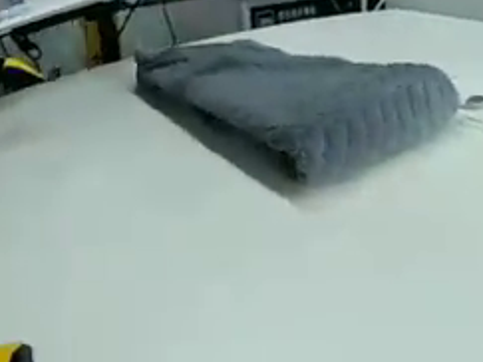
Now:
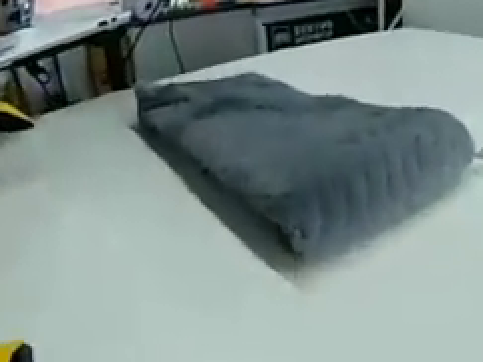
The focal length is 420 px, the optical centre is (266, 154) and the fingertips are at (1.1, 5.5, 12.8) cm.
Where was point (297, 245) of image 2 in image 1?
[301, 167]
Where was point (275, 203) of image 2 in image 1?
[280, 133]
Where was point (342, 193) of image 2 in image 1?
[343, 126]
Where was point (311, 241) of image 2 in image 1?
[314, 166]
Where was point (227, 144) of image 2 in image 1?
[230, 92]
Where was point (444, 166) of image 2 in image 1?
[433, 112]
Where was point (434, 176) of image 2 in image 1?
[424, 120]
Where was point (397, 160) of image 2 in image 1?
[390, 104]
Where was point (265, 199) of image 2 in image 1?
[270, 131]
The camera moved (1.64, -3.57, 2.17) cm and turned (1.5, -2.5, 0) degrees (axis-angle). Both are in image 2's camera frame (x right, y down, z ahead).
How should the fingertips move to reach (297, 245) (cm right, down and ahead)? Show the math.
Match in image 1: (301, 167)
Lens distortion: small
With the camera's turn undone = (301, 167) rotated by (-1.5, 2.5, 0) degrees = (320, 178)
Parallax in y = 178 - 245 = -67 px
Pixels from centre = 178 - 154 = 24 px
Depth = (focal length * move down - pixels from centre * move ahead) / parallax = (420 * (-3.57) - 24 * 2.17) / (-67) = (-1499.4 - 52.08) / (-67) = -1551.48 / (-67) = 23.2 cm
Right of the camera = (x - centre x) * depth / focal length = (297 - 266) * 23.2 / 420 = 1.7 cm
Down from the camera = (y - centre y) * depth / focal length = (245 - 154) * 23.2 / 420 = 5.0 cm
Offset = (right, down, depth) - fingertips = (1.7, 5.0, 23.2) - (1.1, 5.5, 12.8) = (0.6, -0.5, 10.4) cm
If I closed now, would that point be between the fingertips? no
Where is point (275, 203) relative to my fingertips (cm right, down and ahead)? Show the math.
Match in image 1: (280, 133)
Lens distortion: small
With the camera's turn undone = (280, 133) rotated by (-1.5, 2.5, 0) degrees = (298, 144)
Parallax in y = 144 - 203 = -59 px
Pixels from centre = 144 - 154 = -10 px
Depth = (focal length * move down - pixels from centre * move ahead) / parallax = (420 * (-3.57) - (-10) * 2.17) / (-59) = (-1499.4 - (-21.7)) / (-59) = -1477.7 / (-59) = 25.0 cm
Right of the camera = (x - centre x) * depth / focal length = (275 - 266) * 25.0 / 420 = 0.5 cm
Down from the camera = (y - centre y) * depth / focal length = (203 - 154) * 25.0 / 420 = 2.9 cm
Offset = (right, down, depth) - fingertips = (0.5, 2.9, 25.0) - (1.1, 5.5, 12.8) = (-0.6, -2.6, 12.2) cm
If I closed now, would that point be between the fingertips? no
